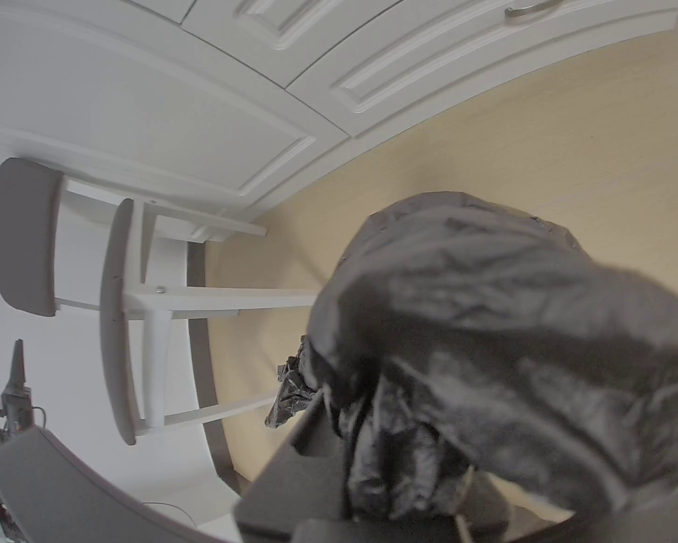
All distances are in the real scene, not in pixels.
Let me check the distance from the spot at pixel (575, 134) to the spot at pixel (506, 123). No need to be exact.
13 centimeters
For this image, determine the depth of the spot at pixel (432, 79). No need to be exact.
31 centimeters
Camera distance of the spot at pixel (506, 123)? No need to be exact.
32 centimeters
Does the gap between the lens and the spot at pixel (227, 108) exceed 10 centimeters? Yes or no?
yes
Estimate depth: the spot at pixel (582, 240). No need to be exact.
25 centimeters
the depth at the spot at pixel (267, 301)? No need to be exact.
42 centimeters
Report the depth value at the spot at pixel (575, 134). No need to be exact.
24 centimeters
